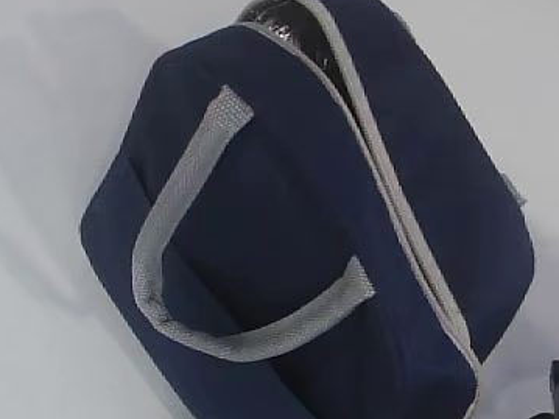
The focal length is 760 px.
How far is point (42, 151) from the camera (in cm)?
55.5
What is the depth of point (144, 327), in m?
0.481
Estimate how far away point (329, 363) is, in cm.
37.9
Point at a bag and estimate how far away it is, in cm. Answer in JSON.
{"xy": [304, 234], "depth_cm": 35.6}
